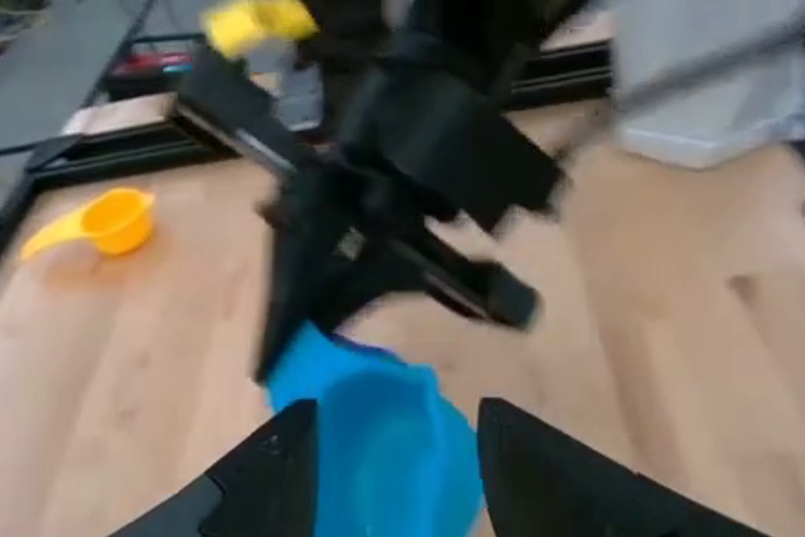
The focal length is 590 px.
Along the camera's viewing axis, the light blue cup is 0.19 metres out.
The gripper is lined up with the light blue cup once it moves 0.01 metres to the right and 0.06 metres down.
